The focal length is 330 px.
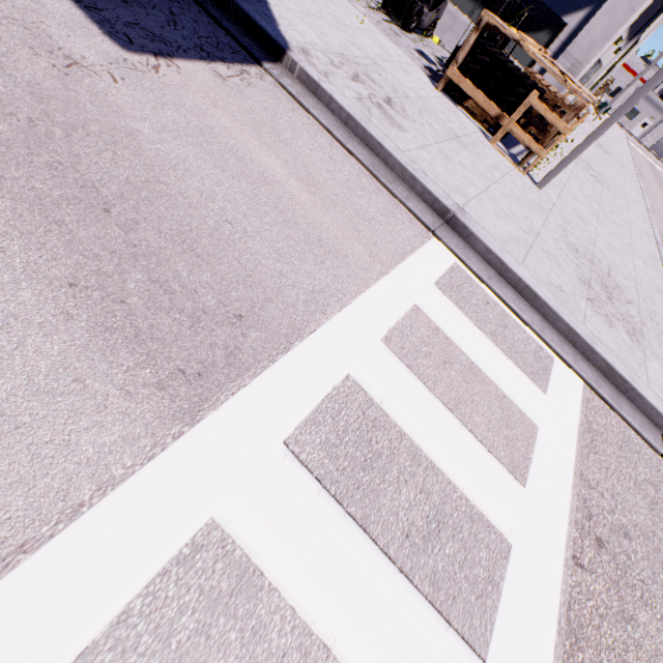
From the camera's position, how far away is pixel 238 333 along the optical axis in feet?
8.24

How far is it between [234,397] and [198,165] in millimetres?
2419

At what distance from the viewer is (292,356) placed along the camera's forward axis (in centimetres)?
262

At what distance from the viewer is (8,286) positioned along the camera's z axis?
1971 mm

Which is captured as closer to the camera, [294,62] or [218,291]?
[218,291]

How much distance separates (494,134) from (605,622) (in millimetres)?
9454

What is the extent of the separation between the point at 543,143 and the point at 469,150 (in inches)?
87.6

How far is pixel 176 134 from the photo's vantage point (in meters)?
3.37

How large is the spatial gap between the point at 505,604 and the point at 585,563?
3.70 feet

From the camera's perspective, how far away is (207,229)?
9.52 feet

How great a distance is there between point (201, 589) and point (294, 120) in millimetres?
5202

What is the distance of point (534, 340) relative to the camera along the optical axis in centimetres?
452

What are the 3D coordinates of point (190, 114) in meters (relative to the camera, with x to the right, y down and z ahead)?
(-1.55, -2.38, 3.63)

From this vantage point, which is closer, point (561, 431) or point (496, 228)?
point (561, 431)

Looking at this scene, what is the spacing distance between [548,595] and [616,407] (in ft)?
10.0

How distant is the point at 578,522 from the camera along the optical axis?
3111 mm

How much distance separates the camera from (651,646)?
9.02 ft

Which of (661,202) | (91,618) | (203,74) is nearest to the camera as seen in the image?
(91,618)

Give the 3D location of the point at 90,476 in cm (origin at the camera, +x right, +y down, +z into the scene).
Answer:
(-123, 74, 170)

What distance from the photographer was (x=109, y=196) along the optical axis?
262cm

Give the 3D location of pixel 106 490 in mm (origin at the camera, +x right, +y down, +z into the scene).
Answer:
(-1152, 813, 1694)

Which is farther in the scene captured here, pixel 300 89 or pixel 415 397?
pixel 300 89

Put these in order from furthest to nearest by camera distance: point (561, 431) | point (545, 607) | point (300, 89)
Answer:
point (300, 89), point (561, 431), point (545, 607)
